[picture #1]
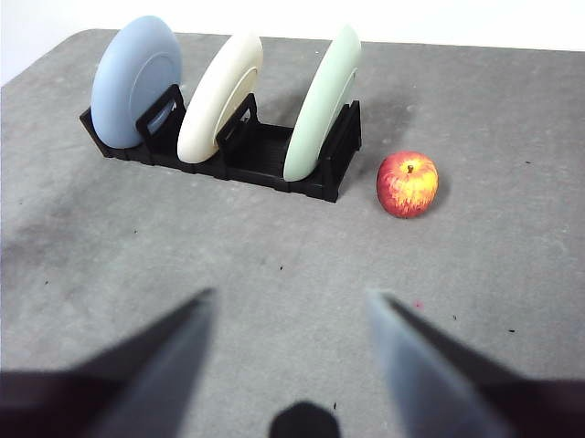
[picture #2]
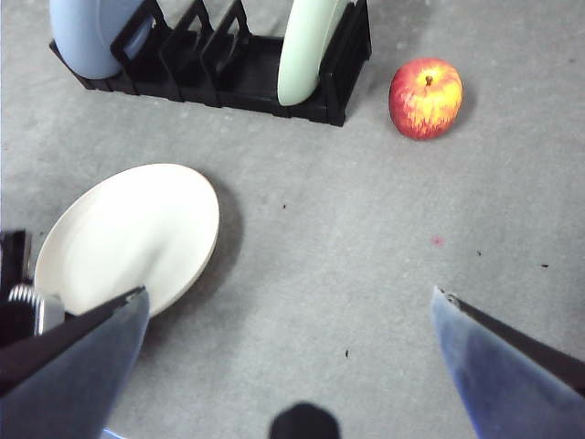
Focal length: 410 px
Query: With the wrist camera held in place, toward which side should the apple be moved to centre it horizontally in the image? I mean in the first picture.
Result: Left
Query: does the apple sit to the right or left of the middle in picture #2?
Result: Right
